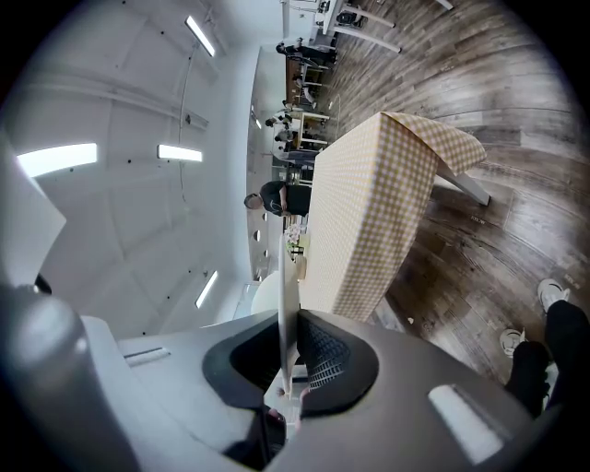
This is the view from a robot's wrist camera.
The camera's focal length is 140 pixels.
Operator: How much distance separates the camera from the surface at [203, 145]?
Robot: Maybe 307 centimeters.
Operator: Distance, the surface at [171, 242] to the table at [370, 203]?
Robot: Best guess: 393 centimeters.
Operator: The table at [370, 203] is how far from the camera?
Robot: Somewhere near 30 centimeters.
Operator: Work out how far the surface at [239, 259] is from the camera's viewpoint.
Robot: Around 460 centimeters.
Operator: Compute the depth of the surface at [302, 162] in camera coordinates.
Robot: 324 centimeters or so.
